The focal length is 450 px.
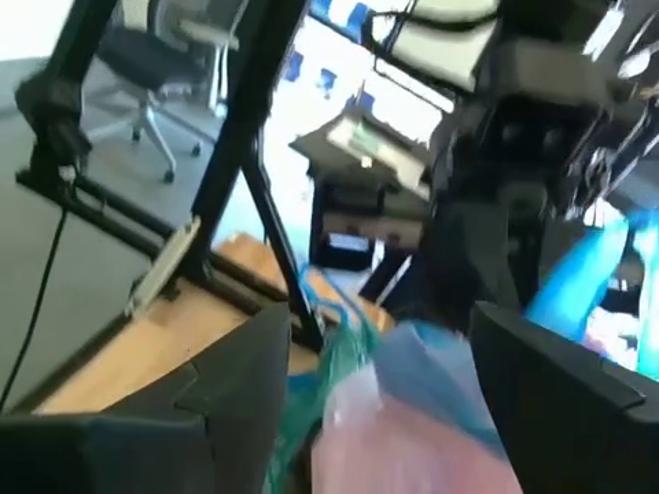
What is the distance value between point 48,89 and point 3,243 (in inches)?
47.12

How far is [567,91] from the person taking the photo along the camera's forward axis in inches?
7.01

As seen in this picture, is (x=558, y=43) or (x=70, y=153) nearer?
(x=558, y=43)

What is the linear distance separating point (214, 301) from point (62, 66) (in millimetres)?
379

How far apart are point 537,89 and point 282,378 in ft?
0.513

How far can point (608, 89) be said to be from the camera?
18.5cm

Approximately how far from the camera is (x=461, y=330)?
0.192 metres

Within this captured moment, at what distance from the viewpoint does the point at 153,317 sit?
587 mm

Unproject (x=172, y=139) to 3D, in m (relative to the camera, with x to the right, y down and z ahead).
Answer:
(-0.910, -0.625, 2.599)

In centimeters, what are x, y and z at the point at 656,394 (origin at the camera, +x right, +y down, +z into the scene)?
(4.6, 2.1, 6.1)

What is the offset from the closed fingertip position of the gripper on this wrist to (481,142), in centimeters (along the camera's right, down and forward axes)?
(5.7, -6.8, 9.7)

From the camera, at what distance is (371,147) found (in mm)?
1052

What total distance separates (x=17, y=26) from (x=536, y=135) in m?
3.026

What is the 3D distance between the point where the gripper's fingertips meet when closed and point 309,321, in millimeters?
547

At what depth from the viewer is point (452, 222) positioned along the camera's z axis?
189 mm

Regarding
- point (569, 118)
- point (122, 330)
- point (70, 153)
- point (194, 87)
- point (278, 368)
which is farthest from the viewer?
point (194, 87)

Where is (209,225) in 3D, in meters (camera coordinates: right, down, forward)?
(-0.166, -0.029, 0.619)

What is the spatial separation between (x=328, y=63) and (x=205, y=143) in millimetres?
1048

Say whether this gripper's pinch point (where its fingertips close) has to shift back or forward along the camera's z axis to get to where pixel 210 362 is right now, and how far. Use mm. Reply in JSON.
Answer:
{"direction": "back", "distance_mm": 36}

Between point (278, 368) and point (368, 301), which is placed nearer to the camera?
point (278, 368)

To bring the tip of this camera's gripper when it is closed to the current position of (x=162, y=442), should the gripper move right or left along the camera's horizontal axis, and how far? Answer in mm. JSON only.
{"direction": "left", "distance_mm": 31}

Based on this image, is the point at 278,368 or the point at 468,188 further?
the point at 468,188

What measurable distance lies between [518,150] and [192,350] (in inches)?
19.24

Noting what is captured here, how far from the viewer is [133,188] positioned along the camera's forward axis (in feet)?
6.770

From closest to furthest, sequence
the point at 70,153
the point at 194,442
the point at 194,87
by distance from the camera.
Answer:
the point at 194,442
the point at 70,153
the point at 194,87

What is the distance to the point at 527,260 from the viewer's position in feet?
0.639

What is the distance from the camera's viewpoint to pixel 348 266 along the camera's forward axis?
0.230 m
